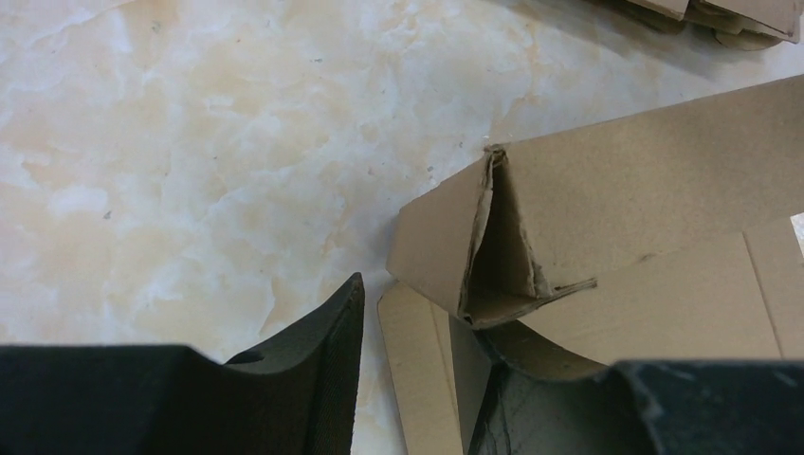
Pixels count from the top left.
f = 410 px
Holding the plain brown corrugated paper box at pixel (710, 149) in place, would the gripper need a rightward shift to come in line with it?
yes
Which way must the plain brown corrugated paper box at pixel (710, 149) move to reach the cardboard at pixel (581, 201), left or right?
left
